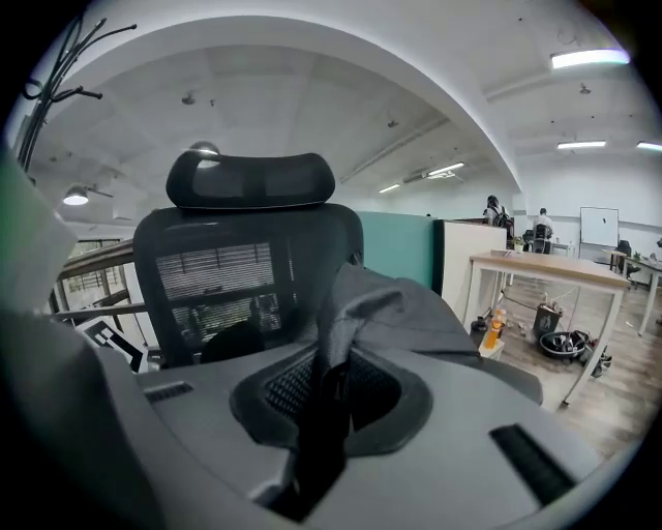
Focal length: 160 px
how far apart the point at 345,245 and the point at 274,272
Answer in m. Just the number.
0.180
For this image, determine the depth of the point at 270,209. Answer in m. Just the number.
0.326
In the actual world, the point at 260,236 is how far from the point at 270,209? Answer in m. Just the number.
0.070
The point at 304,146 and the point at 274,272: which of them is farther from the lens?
point at 304,146
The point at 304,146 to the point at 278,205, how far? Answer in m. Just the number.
4.192
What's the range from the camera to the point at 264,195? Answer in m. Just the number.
0.315
